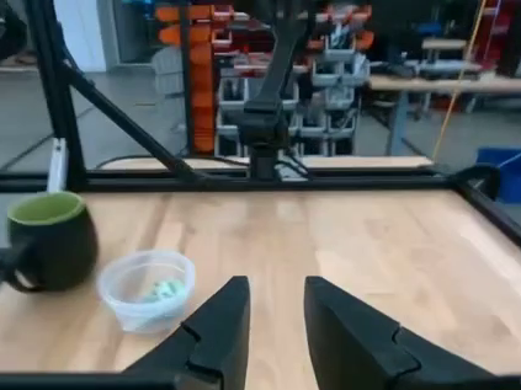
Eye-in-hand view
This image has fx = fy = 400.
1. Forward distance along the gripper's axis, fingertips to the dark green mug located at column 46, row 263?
0.312 metres
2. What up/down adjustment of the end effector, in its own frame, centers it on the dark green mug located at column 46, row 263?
0.147 metres down
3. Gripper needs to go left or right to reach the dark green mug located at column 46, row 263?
Left
